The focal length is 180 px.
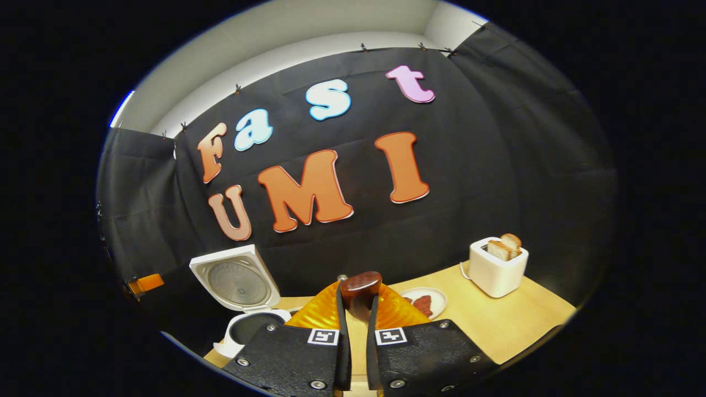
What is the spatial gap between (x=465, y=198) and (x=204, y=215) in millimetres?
1281

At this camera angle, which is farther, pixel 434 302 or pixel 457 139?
pixel 457 139

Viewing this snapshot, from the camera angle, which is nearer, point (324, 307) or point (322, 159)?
point (324, 307)

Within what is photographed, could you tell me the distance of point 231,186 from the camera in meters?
0.701

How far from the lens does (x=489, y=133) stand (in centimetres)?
58.9

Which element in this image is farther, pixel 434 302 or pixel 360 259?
pixel 360 259

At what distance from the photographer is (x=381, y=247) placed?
688 millimetres

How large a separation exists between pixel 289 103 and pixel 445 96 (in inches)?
28.61

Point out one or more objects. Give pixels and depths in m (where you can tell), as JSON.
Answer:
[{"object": "white toaster", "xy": [496, 267], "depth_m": 0.342}, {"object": "cooker", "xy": [242, 325]}, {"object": "white plate", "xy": [436, 300], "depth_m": 0.453}, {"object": "wooden table", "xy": [513, 325]}]

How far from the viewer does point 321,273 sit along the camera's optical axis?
2.361 ft

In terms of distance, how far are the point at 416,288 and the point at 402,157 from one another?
1.850 ft

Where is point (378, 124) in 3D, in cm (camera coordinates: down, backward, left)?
(-35.3, -63.7, -9.1)

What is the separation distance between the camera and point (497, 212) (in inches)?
24.37

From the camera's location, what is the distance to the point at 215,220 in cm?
69.7

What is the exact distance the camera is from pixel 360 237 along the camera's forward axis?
0.693m

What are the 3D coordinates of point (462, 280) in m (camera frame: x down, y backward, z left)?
(0.330, -0.511, -0.401)

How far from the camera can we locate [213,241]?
0.697 meters

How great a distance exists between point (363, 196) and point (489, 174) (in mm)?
580
